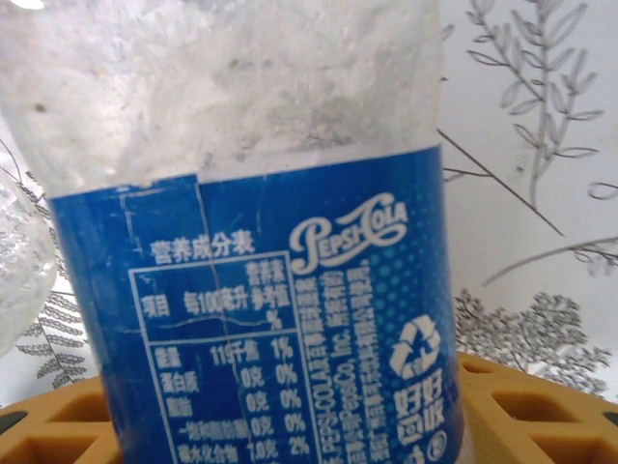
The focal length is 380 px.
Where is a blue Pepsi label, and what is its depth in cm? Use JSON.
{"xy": [268, 313], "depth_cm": 4.9}
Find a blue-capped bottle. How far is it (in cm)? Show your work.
Position in the image: (233, 155)
Endpoints: (58, 232), (444, 232)
Span in the image = 444 - 58 = 386 px
Actual span ≈ 5.4 cm
Distance = focal length × actual span / span in the image = 380 × 5.4 / 386 = 5.3 cm
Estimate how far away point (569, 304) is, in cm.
9.9
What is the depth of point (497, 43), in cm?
8.3
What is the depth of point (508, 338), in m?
0.10
